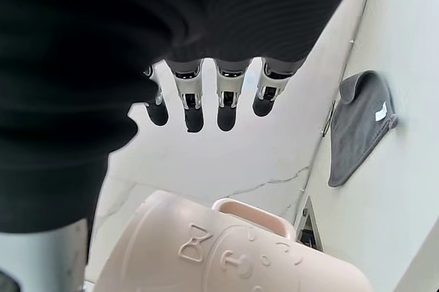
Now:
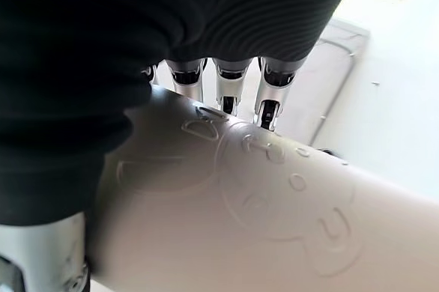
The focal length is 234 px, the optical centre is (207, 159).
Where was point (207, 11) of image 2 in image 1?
on the gripper
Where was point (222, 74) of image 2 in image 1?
on the gripper
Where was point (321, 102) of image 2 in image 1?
[351, 28]
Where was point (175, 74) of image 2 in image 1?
on the gripper
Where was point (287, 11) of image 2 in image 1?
on the gripper
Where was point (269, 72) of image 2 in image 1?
on the gripper
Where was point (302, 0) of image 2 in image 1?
on the gripper
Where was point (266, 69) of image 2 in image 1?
on the gripper
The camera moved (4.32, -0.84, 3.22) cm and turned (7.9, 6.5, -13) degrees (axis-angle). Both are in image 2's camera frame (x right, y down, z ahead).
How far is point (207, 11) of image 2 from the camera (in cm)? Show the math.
Same point in image 1: it moves with the camera, so can't triangulate
Estimated depth ≈ 6.2 cm
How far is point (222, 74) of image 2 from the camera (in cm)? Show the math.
Same point in image 1: it moves with the camera, so can't triangulate
Estimated depth ≈ 14.0 cm
